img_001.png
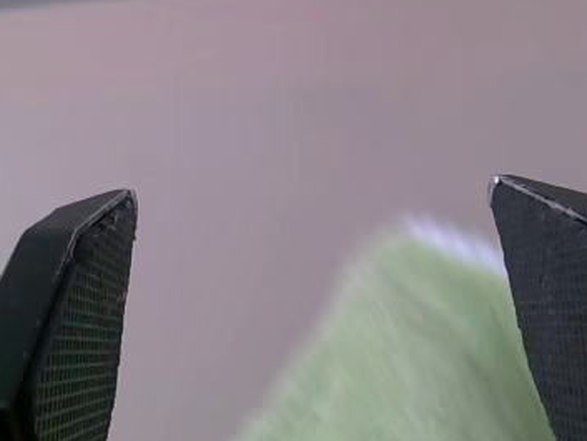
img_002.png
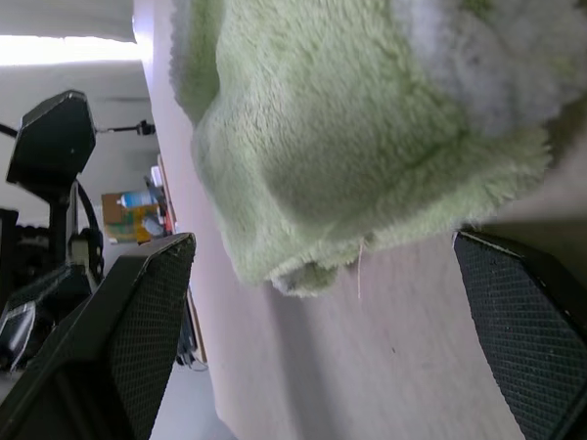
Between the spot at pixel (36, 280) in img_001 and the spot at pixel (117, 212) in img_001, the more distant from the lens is the spot at pixel (117, 212) in img_001.
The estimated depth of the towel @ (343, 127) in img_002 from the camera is 7.3 centimetres.
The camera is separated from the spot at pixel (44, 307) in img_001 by 6.6 centimetres.
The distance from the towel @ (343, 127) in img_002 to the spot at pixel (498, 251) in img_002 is 3.9 centimetres.
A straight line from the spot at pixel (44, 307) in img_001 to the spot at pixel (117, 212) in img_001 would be 2.8 centimetres long.
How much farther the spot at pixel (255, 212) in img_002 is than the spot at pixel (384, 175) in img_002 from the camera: 5.1 centimetres.
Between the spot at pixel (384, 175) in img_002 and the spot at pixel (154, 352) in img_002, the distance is 5.6 centimetres.
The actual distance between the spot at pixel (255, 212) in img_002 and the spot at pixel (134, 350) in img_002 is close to 6.7 centimetres.
